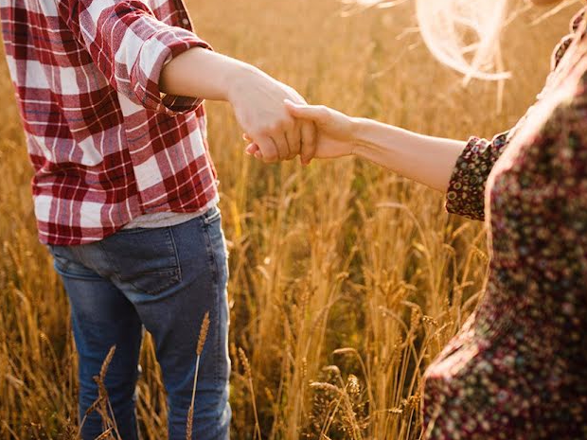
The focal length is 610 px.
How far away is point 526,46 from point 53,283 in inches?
187

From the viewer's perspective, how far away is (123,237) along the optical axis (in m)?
1.20

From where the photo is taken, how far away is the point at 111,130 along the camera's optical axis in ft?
3.83

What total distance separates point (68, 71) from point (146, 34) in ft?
0.93

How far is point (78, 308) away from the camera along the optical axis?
136 centimetres

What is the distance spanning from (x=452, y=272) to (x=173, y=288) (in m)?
1.51

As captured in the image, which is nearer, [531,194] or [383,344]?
[531,194]

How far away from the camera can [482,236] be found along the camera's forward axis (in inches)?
72.8

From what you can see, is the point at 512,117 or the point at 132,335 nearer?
the point at 132,335

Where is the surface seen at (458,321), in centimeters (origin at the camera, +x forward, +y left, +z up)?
(148, -41, -25)

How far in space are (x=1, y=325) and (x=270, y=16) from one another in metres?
7.77

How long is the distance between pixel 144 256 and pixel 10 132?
3293 mm

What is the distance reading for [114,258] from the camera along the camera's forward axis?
48.0 inches

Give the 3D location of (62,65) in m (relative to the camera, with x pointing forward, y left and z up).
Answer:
(1.12, 0.41, 0.28)

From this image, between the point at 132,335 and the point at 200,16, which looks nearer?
the point at 132,335

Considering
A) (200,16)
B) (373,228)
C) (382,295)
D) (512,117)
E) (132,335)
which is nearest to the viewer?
(132,335)

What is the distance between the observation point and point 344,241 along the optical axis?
2.69 meters

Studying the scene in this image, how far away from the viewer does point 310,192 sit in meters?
3.09

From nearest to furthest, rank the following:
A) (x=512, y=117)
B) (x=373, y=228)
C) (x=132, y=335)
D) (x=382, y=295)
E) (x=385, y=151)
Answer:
(x=385, y=151), (x=132, y=335), (x=382, y=295), (x=373, y=228), (x=512, y=117)

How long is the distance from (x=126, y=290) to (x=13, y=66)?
1.57 feet

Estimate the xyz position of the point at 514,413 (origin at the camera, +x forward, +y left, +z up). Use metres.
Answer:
(0.68, -0.25, -0.22)

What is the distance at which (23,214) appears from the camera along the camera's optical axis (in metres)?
2.72

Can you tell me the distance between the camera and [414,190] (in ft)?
7.80
